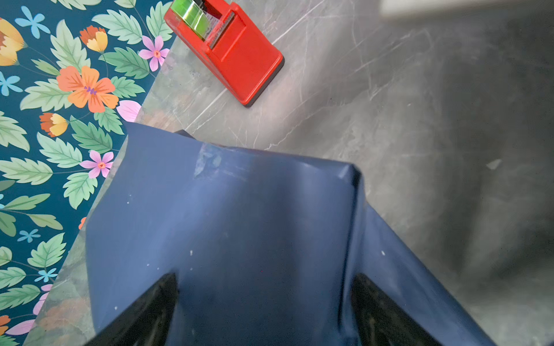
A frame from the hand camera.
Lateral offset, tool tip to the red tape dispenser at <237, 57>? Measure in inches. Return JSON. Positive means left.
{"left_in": 1.0}

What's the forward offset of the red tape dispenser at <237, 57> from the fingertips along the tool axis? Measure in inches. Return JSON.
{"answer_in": 5.5}

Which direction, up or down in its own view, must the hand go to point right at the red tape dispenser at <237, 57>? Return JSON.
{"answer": "up"}

